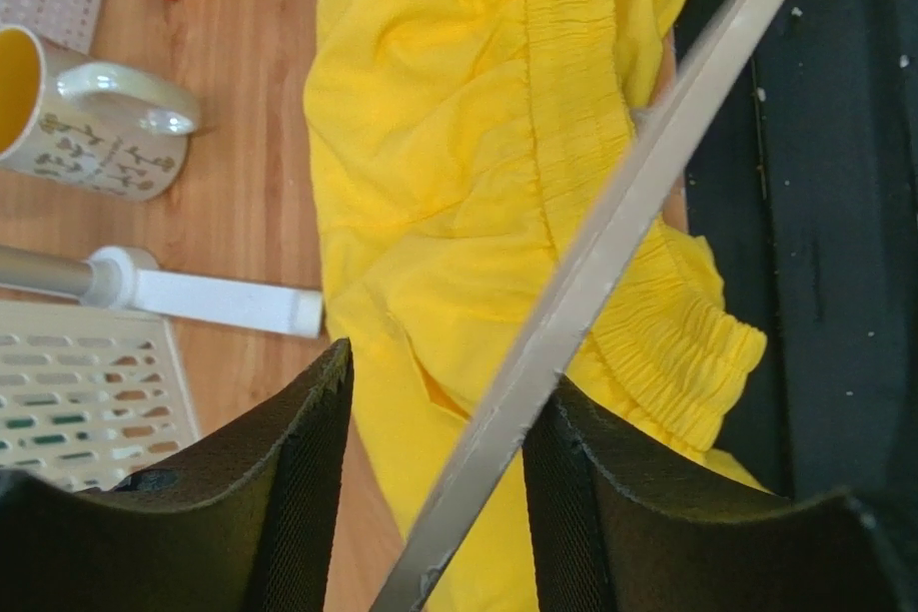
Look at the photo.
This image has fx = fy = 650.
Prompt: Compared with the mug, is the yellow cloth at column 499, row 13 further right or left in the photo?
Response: Right

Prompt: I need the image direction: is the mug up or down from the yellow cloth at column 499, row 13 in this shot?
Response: Down

